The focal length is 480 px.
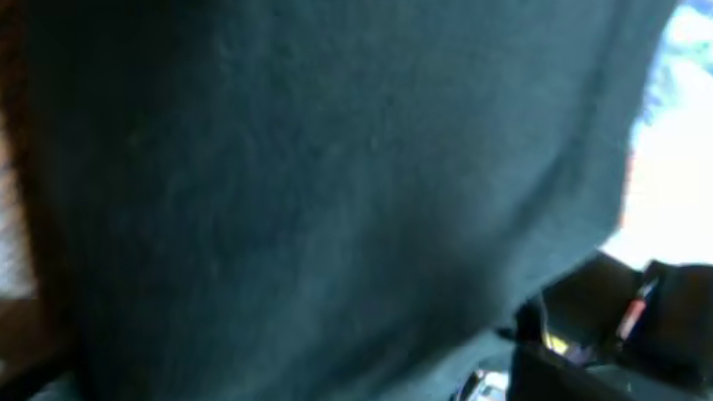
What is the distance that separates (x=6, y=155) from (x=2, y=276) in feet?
0.066

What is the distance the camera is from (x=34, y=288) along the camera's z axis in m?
0.071

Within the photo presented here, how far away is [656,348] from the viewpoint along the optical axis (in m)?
0.250

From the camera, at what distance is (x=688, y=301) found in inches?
10.37

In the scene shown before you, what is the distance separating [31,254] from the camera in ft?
0.222

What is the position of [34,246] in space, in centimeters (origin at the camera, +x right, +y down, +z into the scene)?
(-4.8, 0.7, 6.8)

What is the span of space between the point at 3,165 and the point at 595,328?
0.293 metres

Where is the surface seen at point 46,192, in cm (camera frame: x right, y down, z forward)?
(-4.3, -0.1, 6.3)

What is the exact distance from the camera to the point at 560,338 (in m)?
0.287

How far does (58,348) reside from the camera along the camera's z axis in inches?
3.23

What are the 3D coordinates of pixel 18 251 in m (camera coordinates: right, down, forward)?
(-0.049, 0.007, 0.066)

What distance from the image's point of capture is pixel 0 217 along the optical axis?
0.200 feet

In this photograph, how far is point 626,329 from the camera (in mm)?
263

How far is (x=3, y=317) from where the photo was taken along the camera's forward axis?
7.0cm
